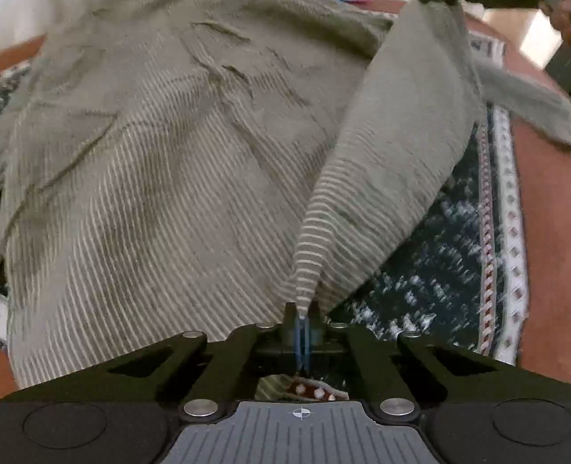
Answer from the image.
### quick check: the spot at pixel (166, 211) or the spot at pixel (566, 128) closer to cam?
The spot at pixel (166, 211).

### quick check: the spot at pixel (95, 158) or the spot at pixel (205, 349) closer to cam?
The spot at pixel (205, 349).

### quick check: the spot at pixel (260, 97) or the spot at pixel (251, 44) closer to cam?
The spot at pixel (260, 97).

